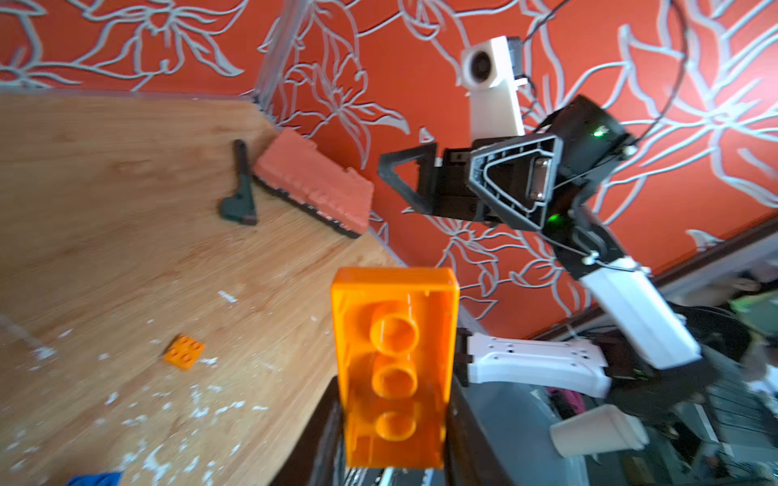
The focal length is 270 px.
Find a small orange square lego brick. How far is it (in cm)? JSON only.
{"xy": [184, 350], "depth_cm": 34.4}
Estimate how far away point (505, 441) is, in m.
0.603
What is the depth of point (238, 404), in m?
0.350
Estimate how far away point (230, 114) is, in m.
0.674
